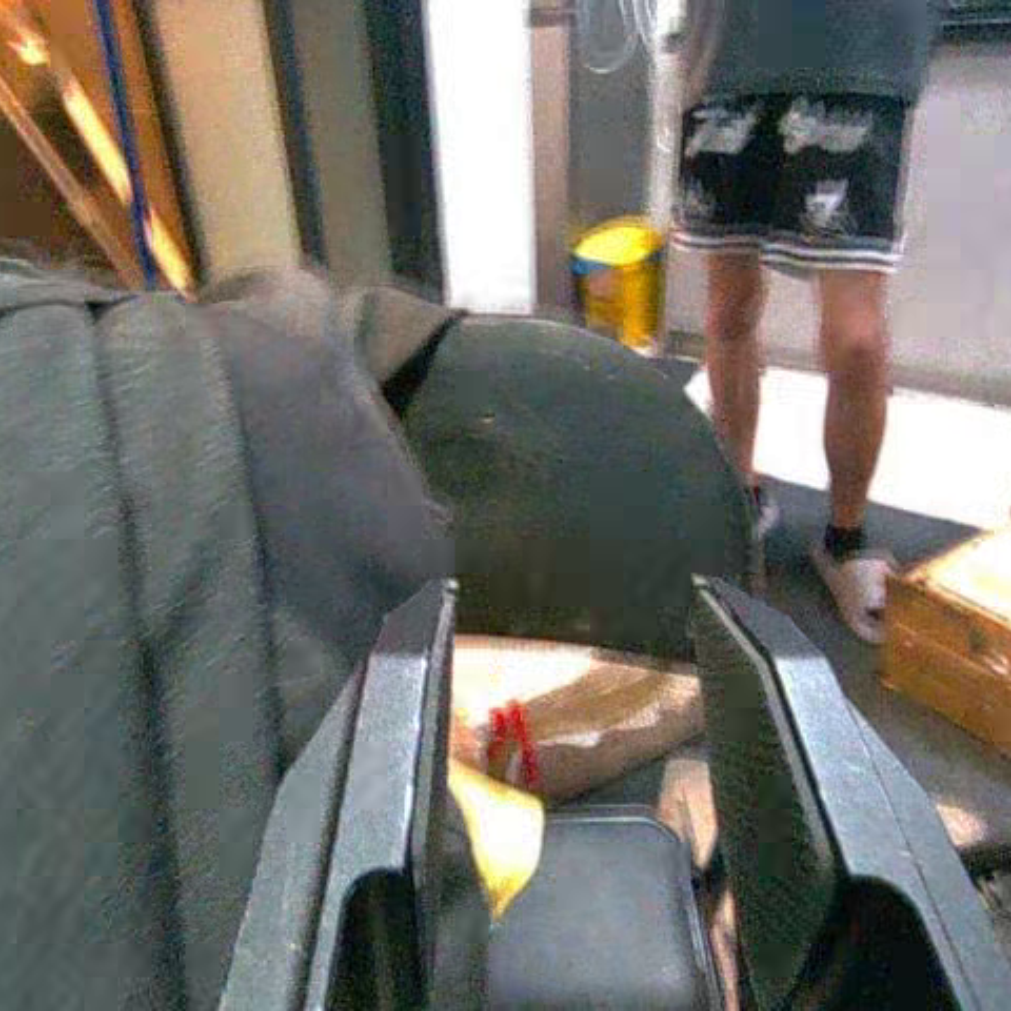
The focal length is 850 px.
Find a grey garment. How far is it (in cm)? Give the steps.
Position in the image: (748, 47)
Edge pixels: (687, 54), (927, 54)
Size in pixels = 927 − 687 = 240 px
True size ≈ 27.4 cm
Distance = focal length × true size ÷ size in pixels = 850 × 27.4 ÷ 240 = 97.0 cm
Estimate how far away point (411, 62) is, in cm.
88.8
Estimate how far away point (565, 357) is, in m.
0.401
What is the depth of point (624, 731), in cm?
95.7
